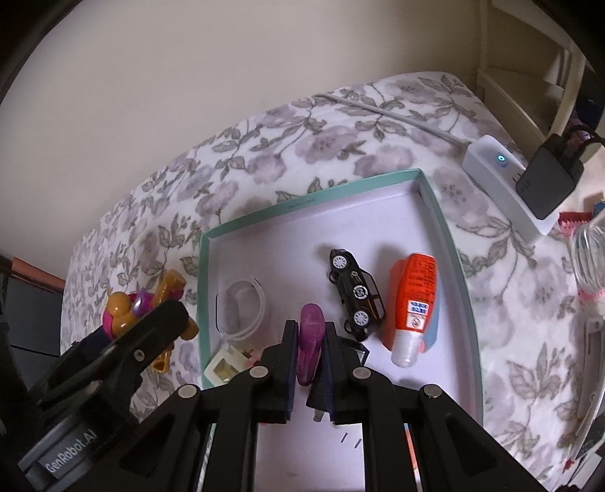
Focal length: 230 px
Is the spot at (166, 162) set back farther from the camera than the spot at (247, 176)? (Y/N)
Y

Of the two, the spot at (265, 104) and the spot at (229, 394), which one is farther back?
The spot at (265, 104)

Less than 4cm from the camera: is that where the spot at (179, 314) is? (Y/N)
N

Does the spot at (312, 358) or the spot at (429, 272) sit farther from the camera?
The spot at (429, 272)

